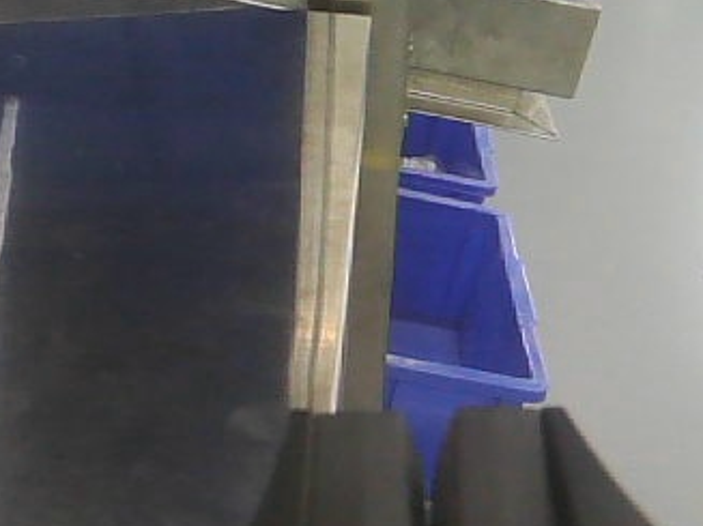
Of the point at (x=587, y=217) and the point at (x=201, y=507), the one with the larger depth is the point at (x=587, y=217).
Comparing how far the point at (x=190, y=181) and the point at (x=106, y=331) are from the camera, the nearer is the point at (x=106, y=331).
The point at (x=11, y=224) appears at a camera distance of 40.7 centimeters.
Measured from the camera, the point at (x=37, y=443) is 30.3 centimeters away.
The point at (x=97, y=428) sits 31.3 centimeters from the camera.
Straight-line distance, the point at (x=190, y=181) to the point at (x=11, y=224): 7.3 centimeters.
